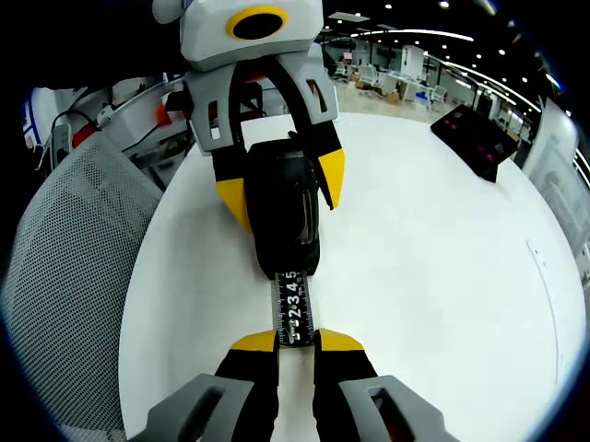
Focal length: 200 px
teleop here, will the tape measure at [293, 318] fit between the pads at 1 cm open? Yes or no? No
